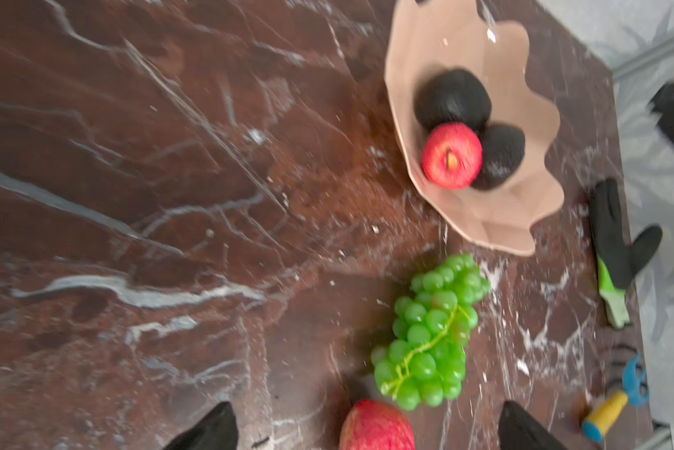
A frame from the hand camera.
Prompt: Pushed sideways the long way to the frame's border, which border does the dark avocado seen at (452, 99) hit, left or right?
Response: Left.

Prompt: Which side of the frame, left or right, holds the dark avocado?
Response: Right.

